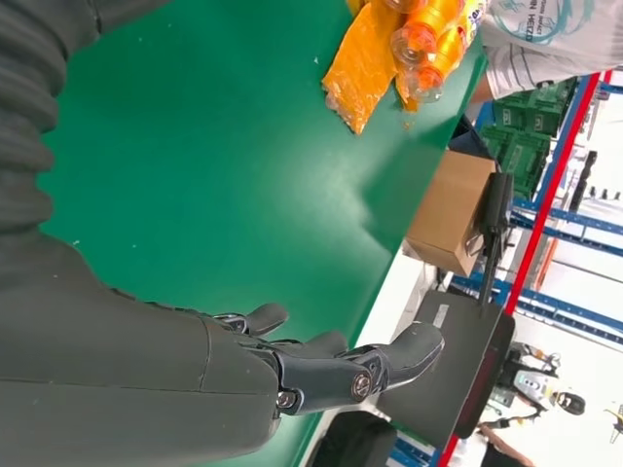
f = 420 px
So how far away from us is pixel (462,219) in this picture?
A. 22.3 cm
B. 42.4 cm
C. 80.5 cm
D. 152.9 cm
C
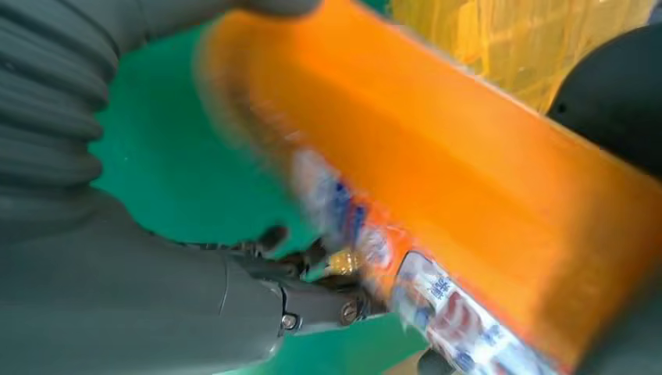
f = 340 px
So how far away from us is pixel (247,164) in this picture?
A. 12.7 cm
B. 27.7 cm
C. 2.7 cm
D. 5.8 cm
B
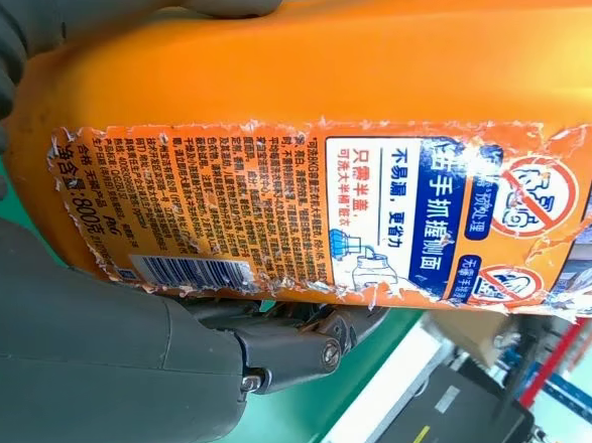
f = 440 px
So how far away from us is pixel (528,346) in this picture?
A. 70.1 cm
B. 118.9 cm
A
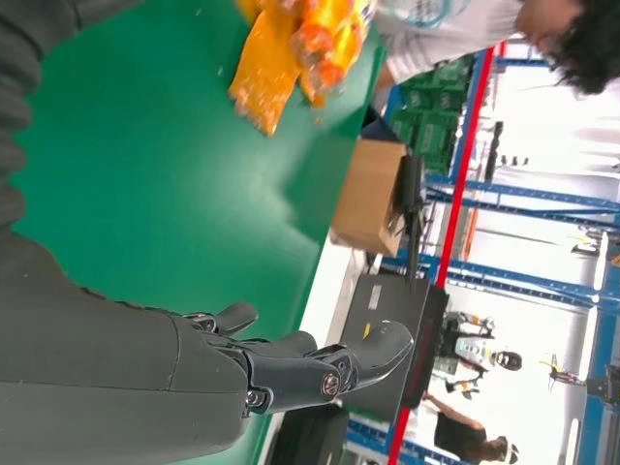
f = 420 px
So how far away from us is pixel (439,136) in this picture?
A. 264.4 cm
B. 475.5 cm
A
